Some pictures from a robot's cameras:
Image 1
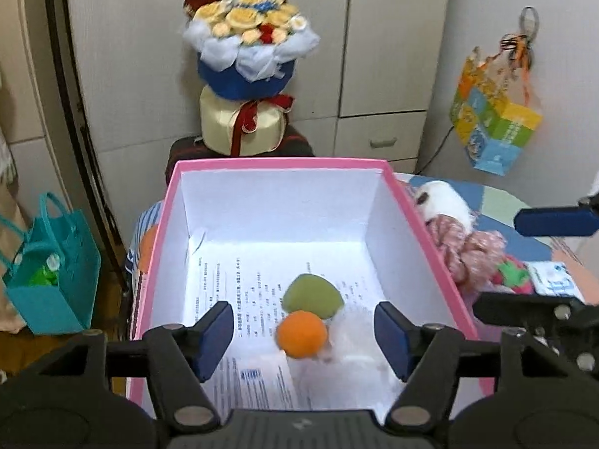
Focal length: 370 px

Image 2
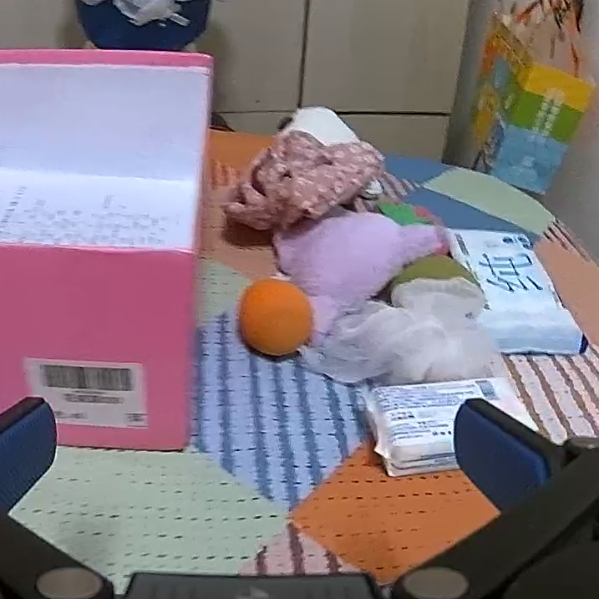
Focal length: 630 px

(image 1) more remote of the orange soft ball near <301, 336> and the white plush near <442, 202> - The white plush
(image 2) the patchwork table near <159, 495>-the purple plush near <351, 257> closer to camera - The patchwork table
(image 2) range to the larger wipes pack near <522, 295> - 14.7in
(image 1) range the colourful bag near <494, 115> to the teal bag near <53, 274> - 43.9in
